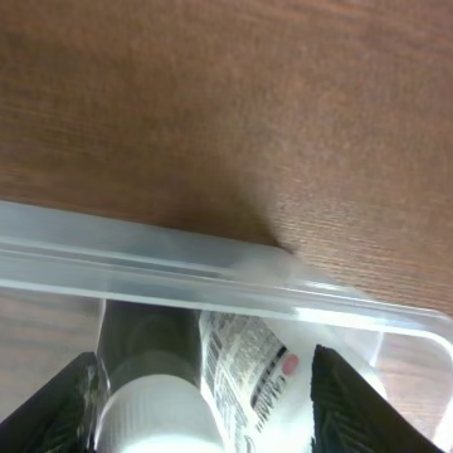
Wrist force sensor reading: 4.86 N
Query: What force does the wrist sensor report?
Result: The wrist sensor reports a force of 4.86 N.
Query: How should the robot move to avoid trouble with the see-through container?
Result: It should keep its fingers clear of the container's rim and move slowly so it doesn't knock or tip it.
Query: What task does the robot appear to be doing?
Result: It seems to be picking an item out of a container or placing one into it.
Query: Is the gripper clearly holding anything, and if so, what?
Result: It isn't clear that the gripper is holding anything, though its dark fingers are open around the items in the clear bin.
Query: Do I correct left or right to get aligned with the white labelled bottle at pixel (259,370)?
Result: right
